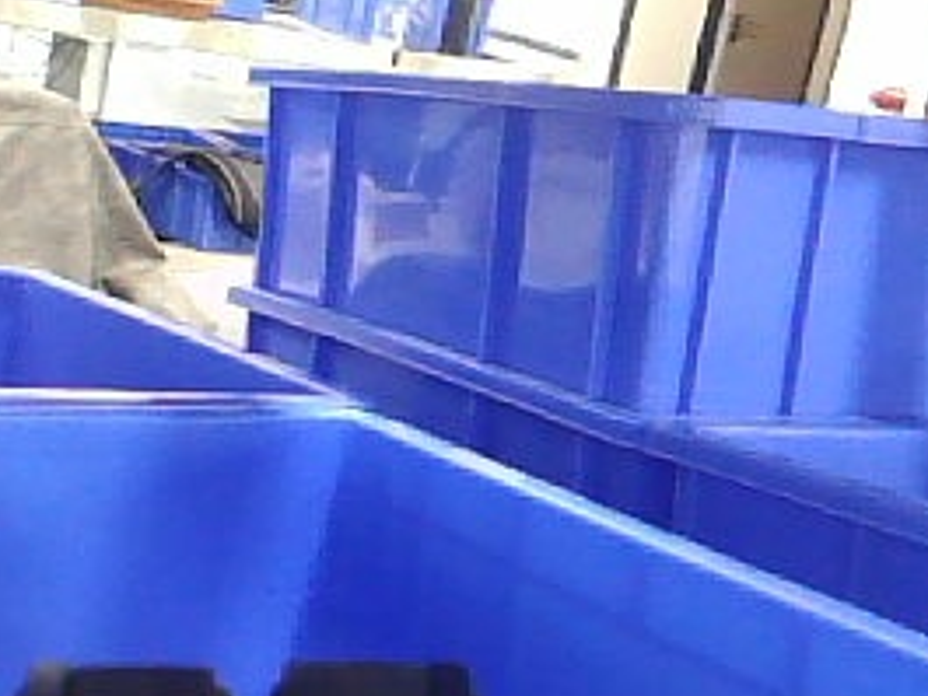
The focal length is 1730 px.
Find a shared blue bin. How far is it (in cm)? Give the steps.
Position in the image: (716, 257)
Edges: (682, 409), (707, 99)
Span in pixels = sqrt((707 - 682)^2 + (409 - 99)^2) = 311 px
Real span ≈ 15.7 cm
Depth = focal length * real span / span in pixels = 1730 * 15.7 / 311 = 87.3 cm
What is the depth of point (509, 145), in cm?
95.6
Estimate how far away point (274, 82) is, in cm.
105.4
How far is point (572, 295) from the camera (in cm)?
89.3
